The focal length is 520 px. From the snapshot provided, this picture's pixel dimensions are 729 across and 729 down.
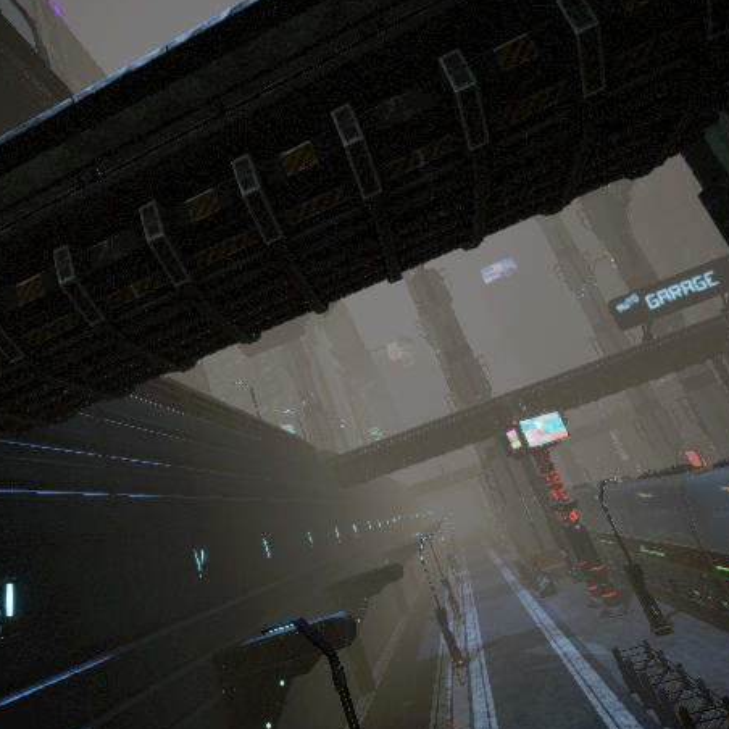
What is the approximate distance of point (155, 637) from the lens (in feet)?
33.7

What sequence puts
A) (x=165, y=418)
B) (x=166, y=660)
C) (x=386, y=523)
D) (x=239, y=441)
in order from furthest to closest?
(x=386, y=523) → (x=239, y=441) → (x=165, y=418) → (x=166, y=660)

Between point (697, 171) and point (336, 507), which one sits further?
point (336, 507)

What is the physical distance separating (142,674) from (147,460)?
5388mm

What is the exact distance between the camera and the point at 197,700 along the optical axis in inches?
425

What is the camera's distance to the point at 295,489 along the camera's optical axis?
81.6 ft

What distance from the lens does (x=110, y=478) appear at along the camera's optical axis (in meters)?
11.1

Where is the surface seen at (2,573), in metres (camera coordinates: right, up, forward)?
(-5.89, -3.39, 7.59)

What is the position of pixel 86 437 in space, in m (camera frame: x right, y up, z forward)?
(-6.17, -1.63, 10.74)

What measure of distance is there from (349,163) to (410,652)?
2771 cm

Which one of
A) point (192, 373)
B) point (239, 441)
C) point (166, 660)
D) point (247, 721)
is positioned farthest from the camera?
point (192, 373)

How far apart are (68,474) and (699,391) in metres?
45.3

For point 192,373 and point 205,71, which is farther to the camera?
point 192,373

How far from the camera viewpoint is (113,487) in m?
11.1

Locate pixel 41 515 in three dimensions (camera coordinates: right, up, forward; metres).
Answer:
(-5.86, -2.73, 8.60)

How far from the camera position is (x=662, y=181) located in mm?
86389

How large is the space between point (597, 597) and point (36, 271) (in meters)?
27.6

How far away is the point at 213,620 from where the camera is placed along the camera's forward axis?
1280 centimetres

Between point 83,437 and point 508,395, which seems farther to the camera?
point 508,395

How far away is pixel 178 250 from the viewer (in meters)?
6.61

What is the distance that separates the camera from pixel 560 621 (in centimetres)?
2463

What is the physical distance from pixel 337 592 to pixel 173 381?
1264 centimetres

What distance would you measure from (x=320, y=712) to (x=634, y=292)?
93.7ft
